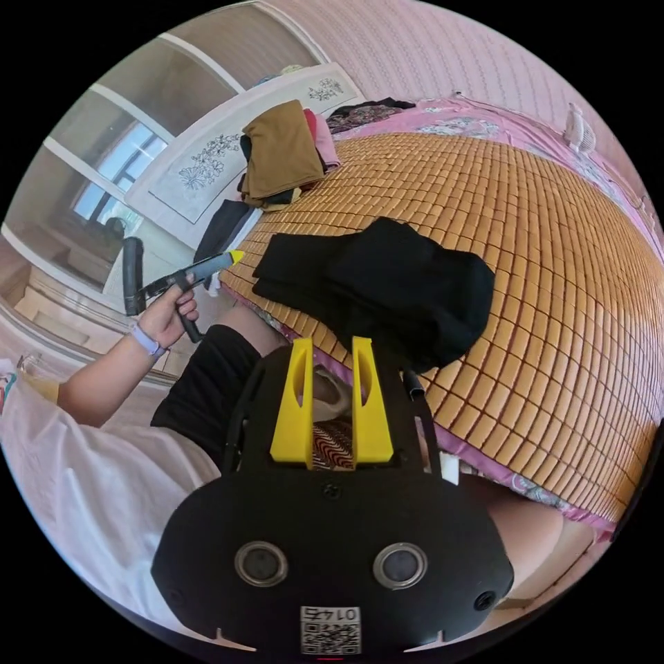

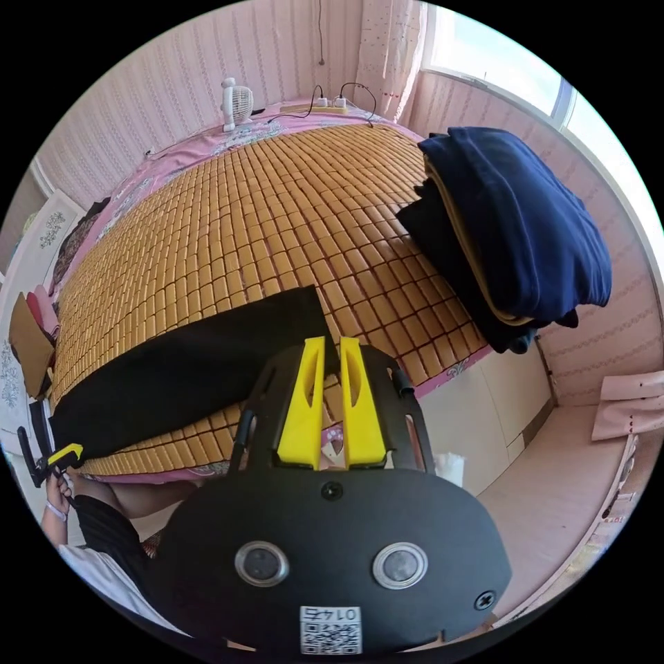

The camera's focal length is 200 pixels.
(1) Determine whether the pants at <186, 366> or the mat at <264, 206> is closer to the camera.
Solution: pants
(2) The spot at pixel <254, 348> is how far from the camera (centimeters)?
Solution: 21.4
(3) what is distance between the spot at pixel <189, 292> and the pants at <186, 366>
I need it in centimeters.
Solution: 11.6
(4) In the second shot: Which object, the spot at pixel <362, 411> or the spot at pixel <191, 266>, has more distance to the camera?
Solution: spot at pixel <191, 266>
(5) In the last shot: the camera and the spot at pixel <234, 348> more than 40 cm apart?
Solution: no
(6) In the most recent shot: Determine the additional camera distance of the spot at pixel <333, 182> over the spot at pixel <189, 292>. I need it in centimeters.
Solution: 6.5
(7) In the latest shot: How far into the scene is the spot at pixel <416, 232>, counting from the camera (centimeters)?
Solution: 22.7
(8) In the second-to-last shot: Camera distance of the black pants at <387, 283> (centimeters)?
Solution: 25.2
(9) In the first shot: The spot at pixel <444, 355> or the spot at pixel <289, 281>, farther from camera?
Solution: spot at pixel <289, 281>
